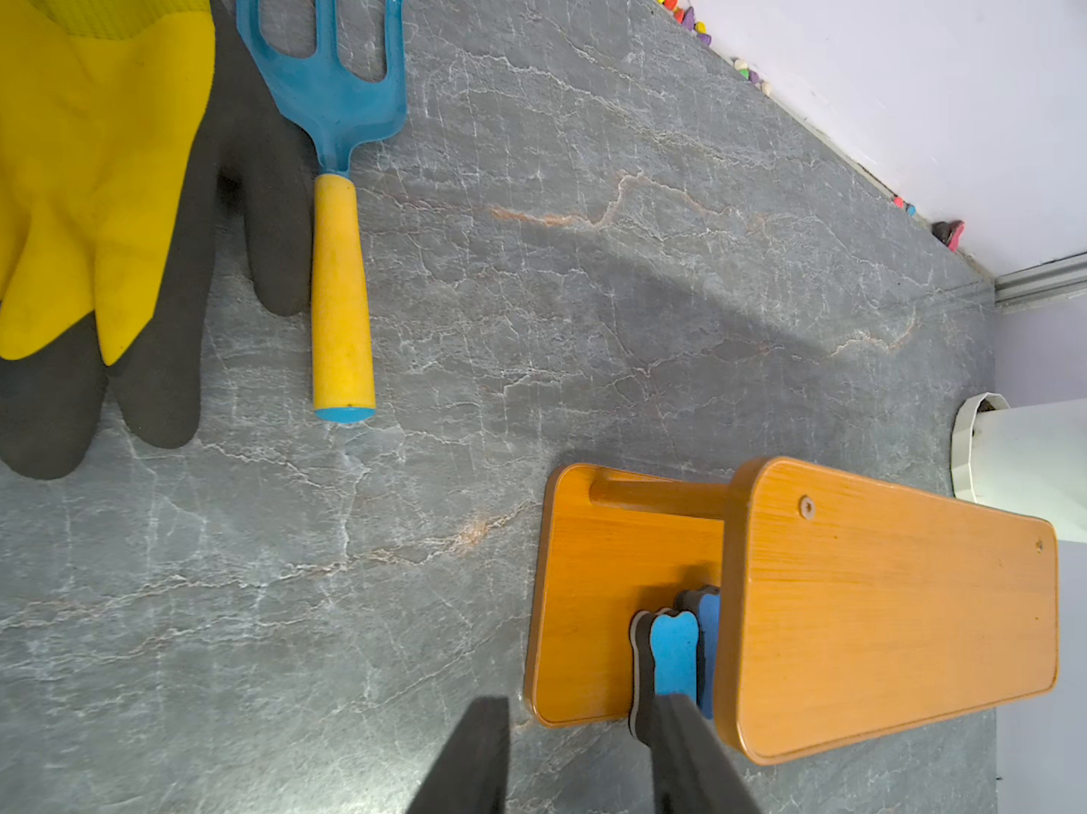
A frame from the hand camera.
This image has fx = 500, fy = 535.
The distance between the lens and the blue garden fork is 23.4 centimetres.
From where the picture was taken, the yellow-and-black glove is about 16.9 centimetres away.
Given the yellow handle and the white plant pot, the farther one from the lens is the white plant pot.
